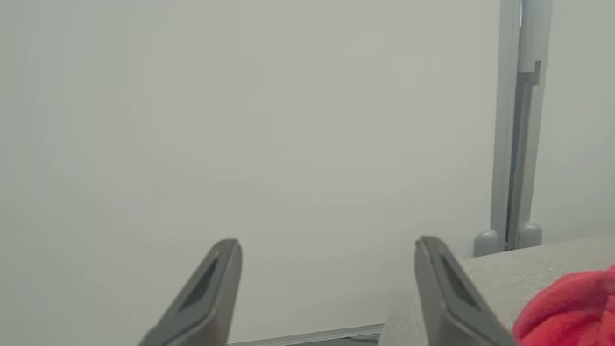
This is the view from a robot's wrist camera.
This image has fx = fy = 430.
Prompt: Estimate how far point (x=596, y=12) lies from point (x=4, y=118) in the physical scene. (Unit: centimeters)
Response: ~85.4 centimeters

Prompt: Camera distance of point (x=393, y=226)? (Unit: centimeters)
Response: ~70.8 centimeters

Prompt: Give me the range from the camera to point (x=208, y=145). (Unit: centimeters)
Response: ~65.0 centimeters

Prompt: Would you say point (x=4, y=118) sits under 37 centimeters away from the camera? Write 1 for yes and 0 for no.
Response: 0

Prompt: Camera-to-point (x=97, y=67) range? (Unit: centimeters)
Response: ~60.7 centimeters

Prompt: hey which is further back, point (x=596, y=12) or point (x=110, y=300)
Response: Point (x=110, y=300)

